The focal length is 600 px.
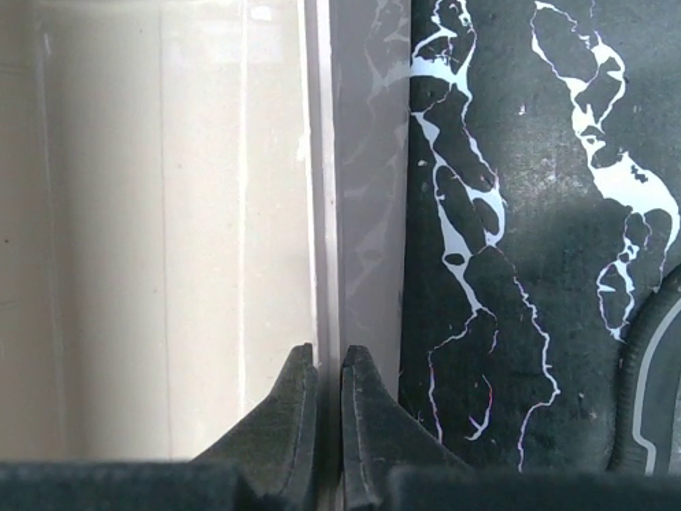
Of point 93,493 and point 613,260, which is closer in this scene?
point 93,493

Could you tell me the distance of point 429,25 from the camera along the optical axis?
0.702 feet

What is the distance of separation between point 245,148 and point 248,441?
173mm

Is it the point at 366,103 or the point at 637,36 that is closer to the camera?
the point at 366,103

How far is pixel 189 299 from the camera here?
0.259 meters

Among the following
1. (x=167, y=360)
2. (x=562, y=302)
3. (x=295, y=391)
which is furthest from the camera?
(x=167, y=360)

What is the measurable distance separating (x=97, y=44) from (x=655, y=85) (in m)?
0.211

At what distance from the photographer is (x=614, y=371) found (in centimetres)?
20.4

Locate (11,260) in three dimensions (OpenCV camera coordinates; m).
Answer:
(-0.130, 0.002, 0.233)

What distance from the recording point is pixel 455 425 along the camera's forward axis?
231 millimetres

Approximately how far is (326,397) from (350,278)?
0.118 ft

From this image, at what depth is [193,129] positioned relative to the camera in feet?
0.811

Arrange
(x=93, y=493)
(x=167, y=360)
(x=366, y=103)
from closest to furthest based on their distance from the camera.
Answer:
1. (x=93, y=493)
2. (x=366, y=103)
3. (x=167, y=360)

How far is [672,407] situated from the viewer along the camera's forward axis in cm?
19.1

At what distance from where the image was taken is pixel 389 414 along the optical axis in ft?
0.316

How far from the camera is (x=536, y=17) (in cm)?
19.9

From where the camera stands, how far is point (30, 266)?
9.54 inches

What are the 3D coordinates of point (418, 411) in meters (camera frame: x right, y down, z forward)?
(0.031, 0.063, 0.237)

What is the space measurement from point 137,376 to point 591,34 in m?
0.227

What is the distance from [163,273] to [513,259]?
0.147m

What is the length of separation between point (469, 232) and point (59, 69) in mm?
180

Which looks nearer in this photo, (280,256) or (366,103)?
(366,103)

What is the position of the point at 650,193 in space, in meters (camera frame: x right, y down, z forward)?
(0.100, -0.020, 0.192)
